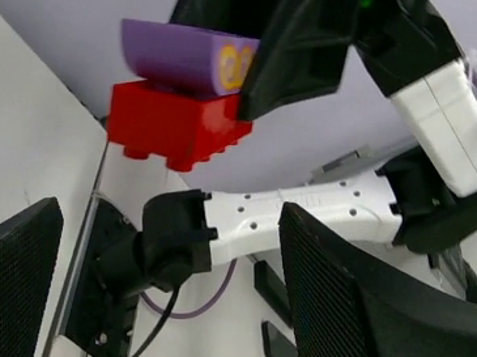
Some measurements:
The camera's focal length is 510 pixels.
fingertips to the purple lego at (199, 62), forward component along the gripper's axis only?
About 3.5 centimeters
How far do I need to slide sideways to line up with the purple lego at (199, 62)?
Right by 0.9 centimeters
